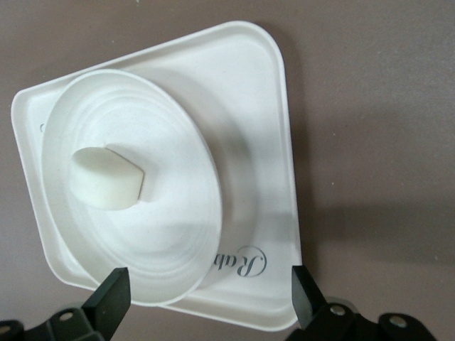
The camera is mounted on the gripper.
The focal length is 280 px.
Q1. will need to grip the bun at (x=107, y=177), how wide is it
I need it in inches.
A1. About 2.2 inches

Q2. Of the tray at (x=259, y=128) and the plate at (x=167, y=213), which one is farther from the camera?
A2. The plate

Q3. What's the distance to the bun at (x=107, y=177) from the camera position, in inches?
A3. About 8.2 inches

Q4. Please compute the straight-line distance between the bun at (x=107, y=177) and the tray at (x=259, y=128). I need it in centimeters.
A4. About 12.0 centimeters

